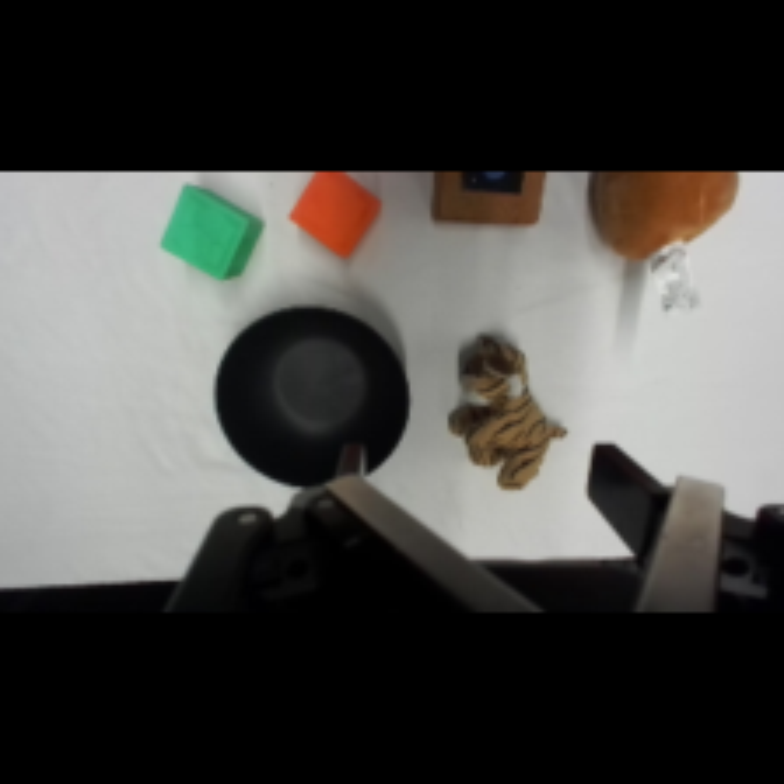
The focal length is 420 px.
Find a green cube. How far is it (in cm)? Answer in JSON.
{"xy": [208, 232], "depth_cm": 34.5}
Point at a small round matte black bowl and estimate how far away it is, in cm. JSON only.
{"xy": [299, 386], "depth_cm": 43.9}
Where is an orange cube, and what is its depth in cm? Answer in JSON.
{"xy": [337, 211], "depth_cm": 34.4}
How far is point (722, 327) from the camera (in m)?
0.436
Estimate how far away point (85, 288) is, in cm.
40.4
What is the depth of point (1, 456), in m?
0.455
